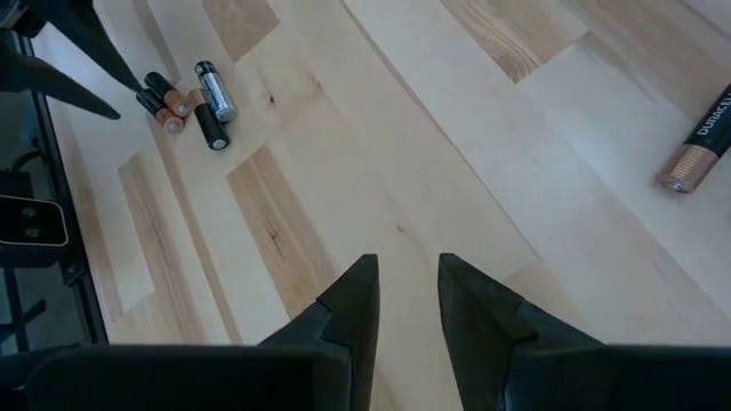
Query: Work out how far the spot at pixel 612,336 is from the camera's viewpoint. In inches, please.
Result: 6.2 in
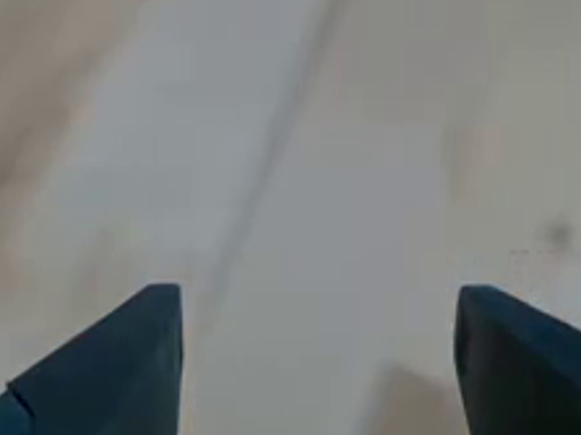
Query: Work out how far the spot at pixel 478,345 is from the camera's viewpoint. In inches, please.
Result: 3.9 in
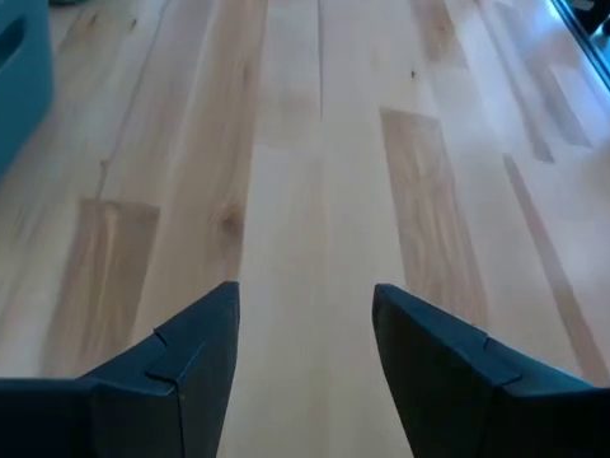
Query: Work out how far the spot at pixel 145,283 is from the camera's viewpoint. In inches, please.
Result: 7.2 in
